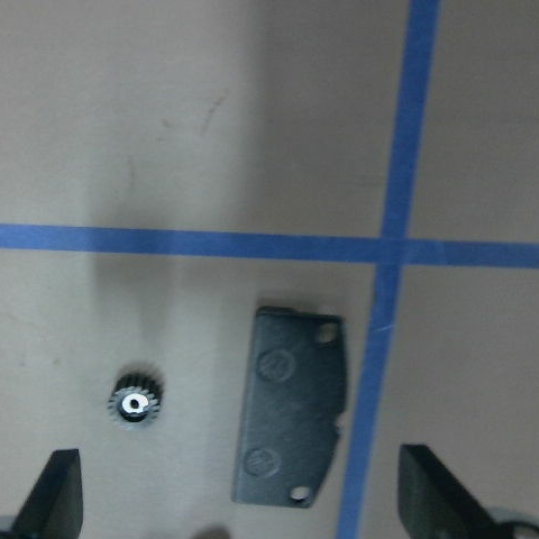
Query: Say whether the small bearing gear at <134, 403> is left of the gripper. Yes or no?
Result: Yes.
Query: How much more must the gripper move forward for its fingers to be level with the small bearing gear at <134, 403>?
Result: Roughly 2.3 inches ahead of the tips.
